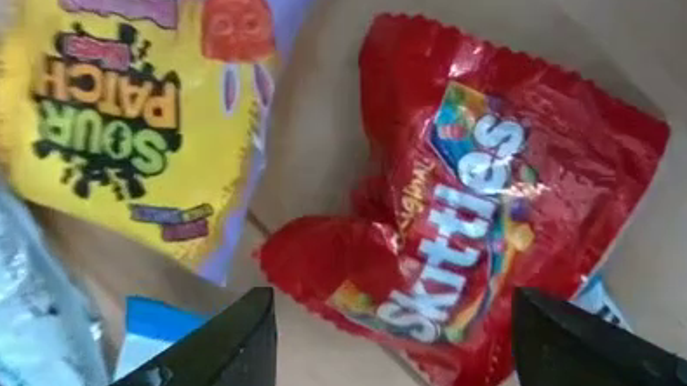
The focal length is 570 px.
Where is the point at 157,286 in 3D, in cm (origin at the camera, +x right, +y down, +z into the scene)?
(-4.9, 2.5, 15.0)

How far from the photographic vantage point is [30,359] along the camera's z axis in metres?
0.140

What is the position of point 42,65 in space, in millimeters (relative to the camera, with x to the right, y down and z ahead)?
(-69, -29, 133)

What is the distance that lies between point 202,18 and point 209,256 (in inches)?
2.12

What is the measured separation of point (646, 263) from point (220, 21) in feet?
0.365

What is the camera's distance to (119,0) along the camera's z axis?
0.126 meters

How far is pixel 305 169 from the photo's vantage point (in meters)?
0.140

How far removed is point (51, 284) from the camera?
145 millimetres

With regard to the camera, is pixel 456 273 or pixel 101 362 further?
pixel 101 362

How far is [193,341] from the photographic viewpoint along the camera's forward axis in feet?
0.263

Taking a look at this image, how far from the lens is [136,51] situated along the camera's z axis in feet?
0.422

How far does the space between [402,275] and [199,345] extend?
0.162 feet

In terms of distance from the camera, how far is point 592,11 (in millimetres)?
125

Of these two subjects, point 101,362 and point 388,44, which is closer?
point 388,44

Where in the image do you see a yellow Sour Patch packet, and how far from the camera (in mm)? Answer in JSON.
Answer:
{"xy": [140, 94], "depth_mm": 130}

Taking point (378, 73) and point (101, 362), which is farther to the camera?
point (101, 362)

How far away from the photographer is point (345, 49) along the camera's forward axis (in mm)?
134

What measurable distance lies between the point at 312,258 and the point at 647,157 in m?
0.076
